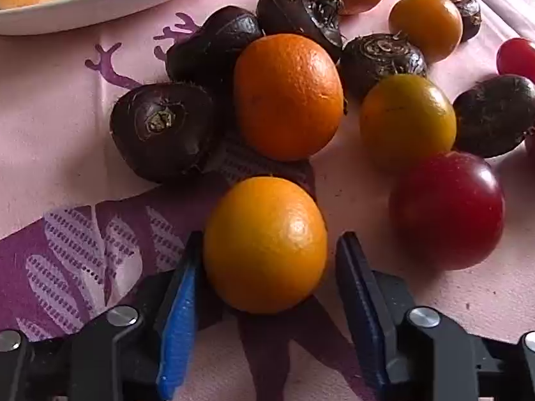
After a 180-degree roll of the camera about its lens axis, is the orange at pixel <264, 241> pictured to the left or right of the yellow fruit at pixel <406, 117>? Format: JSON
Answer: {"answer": "right"}
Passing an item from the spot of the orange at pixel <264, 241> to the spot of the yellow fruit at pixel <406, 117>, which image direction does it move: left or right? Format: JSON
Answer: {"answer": "right"}
